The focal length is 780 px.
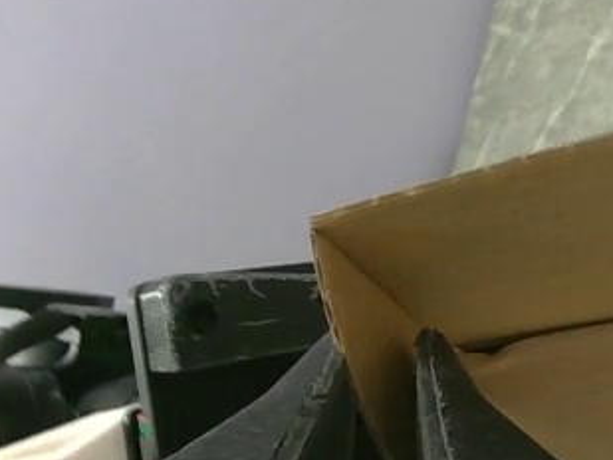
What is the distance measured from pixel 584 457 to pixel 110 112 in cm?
60.1

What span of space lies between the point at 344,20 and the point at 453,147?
0.542 ft

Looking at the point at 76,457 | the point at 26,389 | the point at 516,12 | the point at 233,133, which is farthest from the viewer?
the point at 233,133

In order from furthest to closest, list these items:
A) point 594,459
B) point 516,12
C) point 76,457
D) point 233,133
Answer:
point 233,133 → point 516,12 → point 76,457 → point 594,459

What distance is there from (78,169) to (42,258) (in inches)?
3.38

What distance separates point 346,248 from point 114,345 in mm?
196

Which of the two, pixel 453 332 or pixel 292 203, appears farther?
pixel 292 203

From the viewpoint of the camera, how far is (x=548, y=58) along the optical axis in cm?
60.1

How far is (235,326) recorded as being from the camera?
185 mm

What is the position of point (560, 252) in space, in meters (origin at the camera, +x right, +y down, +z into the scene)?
(0.048, 0.004, 0.142)

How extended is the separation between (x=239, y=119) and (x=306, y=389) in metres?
0.62

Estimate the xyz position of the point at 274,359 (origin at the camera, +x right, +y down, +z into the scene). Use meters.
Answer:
(-0.007, 0.032, 0.196)

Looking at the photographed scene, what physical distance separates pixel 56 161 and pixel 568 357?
1.985ft

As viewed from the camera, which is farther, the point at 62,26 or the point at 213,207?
the point at 213,207

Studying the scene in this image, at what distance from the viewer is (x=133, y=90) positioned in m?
0.70

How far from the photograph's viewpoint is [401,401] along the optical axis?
0.15 m

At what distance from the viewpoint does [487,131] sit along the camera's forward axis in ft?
2.25

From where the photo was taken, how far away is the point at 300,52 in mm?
720

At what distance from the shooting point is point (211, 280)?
7.30 inches

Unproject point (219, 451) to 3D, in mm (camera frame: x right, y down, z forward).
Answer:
(-10, 25, 89)

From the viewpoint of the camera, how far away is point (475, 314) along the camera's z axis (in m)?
0.16

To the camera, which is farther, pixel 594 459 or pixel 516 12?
pixel 516 12

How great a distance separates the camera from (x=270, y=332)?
18.8 cm
